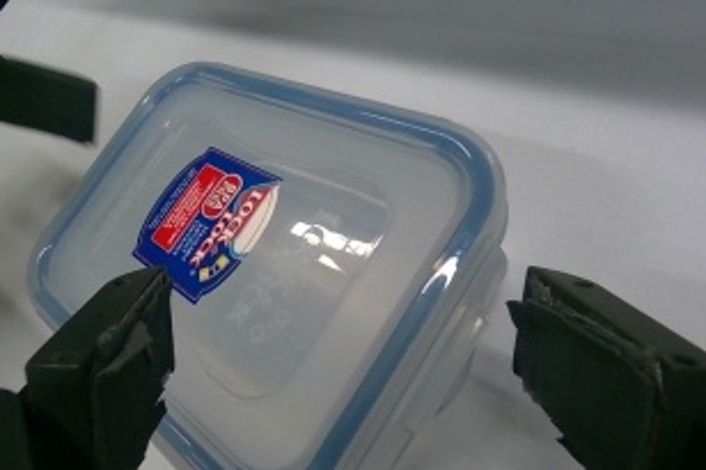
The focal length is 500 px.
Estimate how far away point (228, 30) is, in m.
0.248
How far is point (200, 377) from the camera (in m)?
0.111
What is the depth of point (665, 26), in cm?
14.6
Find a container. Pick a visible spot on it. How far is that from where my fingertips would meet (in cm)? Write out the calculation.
Where the fingertips would meet: at (340, 308), depth ≈ 11.2 cm
Container: at (276, 280), depth ≈ 11.0 cm
Forward = object depth - fingertip depth = 11.0 - 11.2 = -0.2 cm
Right of the fingertips ≈ -1.4 cm
Down from the fingertips ≈ -0.6 cm
Total distance = √(forward² + right² + down²) = √((-0.2)² + (-1.4)² + (-0.6)²) = 1.5 cm
